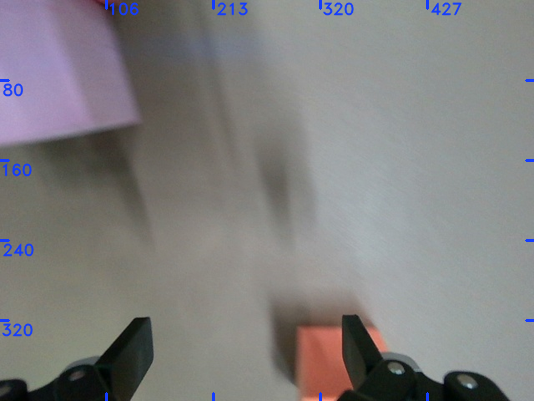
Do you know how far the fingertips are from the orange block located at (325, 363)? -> Roughly 7.7 cm.
